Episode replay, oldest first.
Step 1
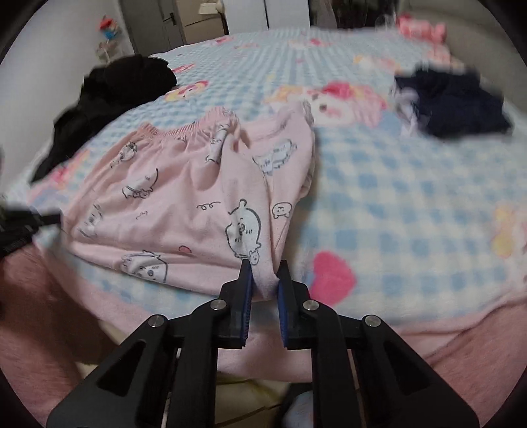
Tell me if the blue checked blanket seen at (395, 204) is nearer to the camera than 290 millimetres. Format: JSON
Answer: {"result": true}
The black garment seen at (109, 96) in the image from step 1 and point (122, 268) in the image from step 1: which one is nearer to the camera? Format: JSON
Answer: {"result": "point (122, 268) in the image from step 1"}
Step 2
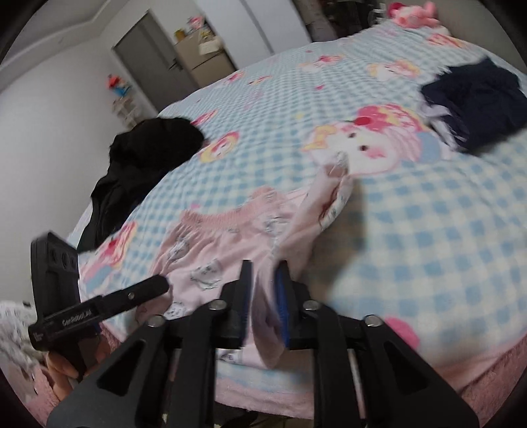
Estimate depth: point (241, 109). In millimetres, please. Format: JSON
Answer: {"result_mm": 569}
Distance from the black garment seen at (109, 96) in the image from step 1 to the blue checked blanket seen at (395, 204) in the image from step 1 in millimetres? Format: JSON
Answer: {"result_mm": 634}
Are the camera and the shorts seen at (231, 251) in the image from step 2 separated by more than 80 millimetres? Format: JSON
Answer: {"result": true}
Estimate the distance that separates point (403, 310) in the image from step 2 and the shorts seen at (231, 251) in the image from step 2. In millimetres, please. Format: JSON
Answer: {"result_mm": 161}
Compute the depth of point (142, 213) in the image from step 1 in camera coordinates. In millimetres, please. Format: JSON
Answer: {"result_mm": 144}
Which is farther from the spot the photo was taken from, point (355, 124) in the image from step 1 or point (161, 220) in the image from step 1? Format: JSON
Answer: {"result": "point (355, 124) in the image from step 1"}
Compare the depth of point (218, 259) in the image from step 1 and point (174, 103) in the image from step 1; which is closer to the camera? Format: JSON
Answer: {"result": "point (218, 259) in the image from step 1"}
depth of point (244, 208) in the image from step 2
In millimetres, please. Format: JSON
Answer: {"result_mm": 211}
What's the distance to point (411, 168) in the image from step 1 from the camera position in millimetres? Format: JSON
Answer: {"result_mm": 151}
